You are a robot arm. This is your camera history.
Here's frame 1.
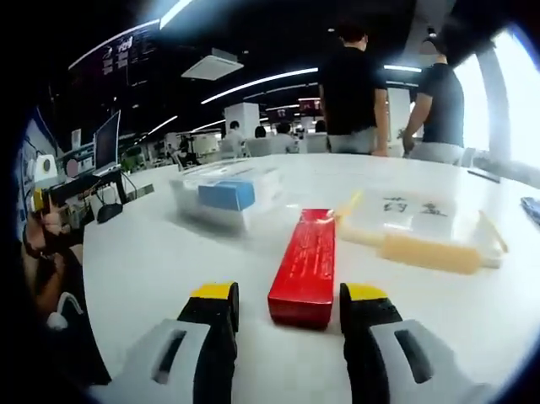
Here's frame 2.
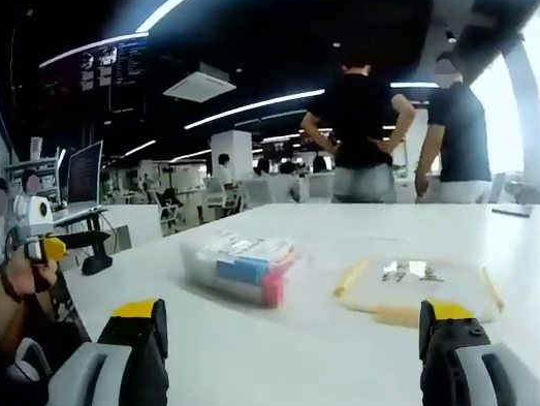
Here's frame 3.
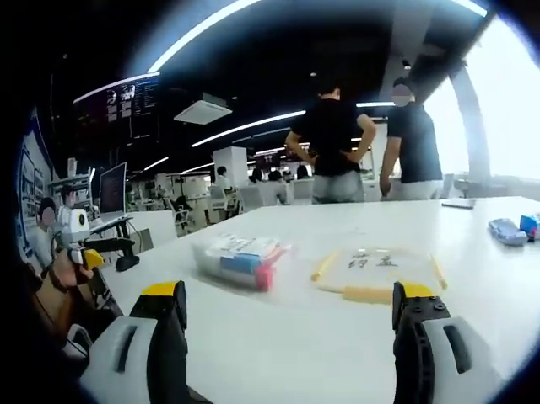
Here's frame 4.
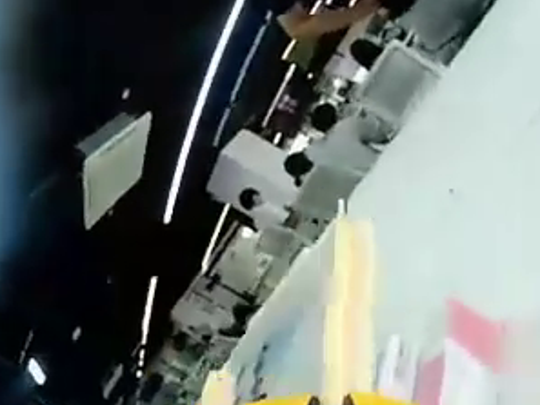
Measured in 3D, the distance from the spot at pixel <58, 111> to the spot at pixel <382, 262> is 2917 mm.
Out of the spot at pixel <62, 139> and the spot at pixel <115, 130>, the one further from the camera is the spot at pixel <115, 130>.
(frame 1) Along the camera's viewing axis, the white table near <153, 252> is 184 mm out.
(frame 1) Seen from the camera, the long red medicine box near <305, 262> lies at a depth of 124 mm.
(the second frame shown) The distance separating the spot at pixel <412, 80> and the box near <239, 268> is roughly 4711 mm.
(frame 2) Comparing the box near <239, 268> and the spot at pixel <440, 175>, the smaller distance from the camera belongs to the box near <239, 268>.
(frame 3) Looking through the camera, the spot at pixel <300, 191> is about 2779 mm away.
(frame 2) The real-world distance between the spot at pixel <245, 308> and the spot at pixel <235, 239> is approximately 165 mm.
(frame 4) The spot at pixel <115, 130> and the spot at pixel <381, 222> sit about 3170 mm from each other.
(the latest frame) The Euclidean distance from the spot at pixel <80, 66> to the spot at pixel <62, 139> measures 629 mm.
